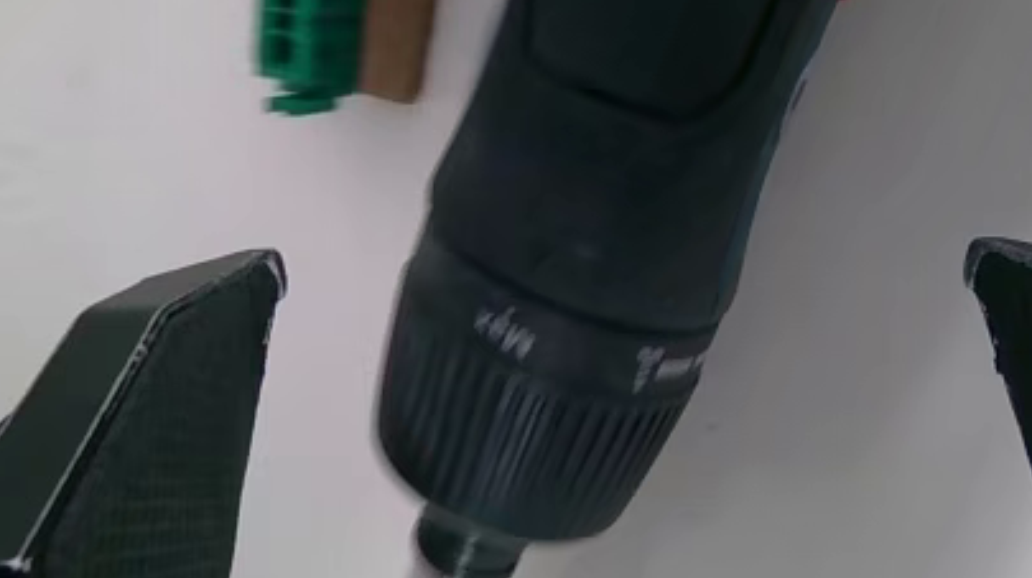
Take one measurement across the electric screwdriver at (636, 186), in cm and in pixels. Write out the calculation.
Real size ≈ 3.3 cm
Edges: (465, 118), (749, 232)
Size in pixels = sqrt((749 - 465)^2 + (232 - 118)^2) = 306 px
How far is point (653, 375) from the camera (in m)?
0.107
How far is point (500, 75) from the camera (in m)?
0.109
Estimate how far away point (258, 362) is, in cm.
10.5
